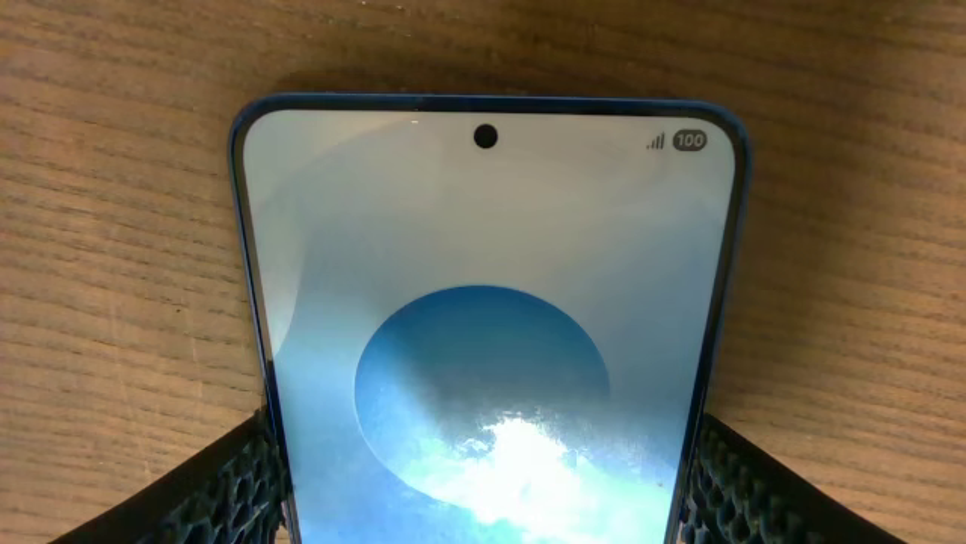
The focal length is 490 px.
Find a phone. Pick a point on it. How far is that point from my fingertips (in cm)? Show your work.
Where the fingertips would meet: at (481, 446), depth ≈ 9.5 cm
Phone: at (488, 234), depth ≈ 7.1 cm
Forward = object depth − fingertip depth = 7.1 − 9.5 = -2.4 cm
Right of the fingertips ≈ 0.1 cm
Down from the fingertips ≈ -3.9 cm
Straight-line distance = √(forward² + right² + down²) = √((-2.4)² + 0.1² + (-3.9)²) = 4.6 cm
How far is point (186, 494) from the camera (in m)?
0.07
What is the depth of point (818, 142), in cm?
7.5
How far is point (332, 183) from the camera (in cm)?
6.9
